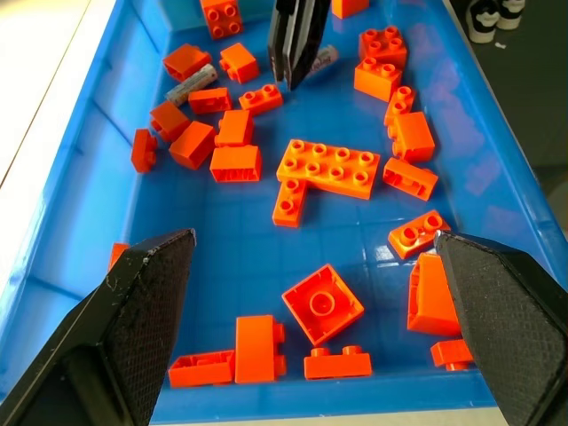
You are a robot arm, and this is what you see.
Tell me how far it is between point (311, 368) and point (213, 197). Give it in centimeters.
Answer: That's roughly 12.0 cm.
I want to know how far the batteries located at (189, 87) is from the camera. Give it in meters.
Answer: Its depth is about 0.263 m.
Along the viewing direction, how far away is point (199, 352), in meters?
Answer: 0.173 m from the camera.
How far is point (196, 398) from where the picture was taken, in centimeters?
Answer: About 11.8 cm from the camera.
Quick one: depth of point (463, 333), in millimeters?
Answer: Maybe 86 mm.
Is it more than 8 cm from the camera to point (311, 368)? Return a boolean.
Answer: true
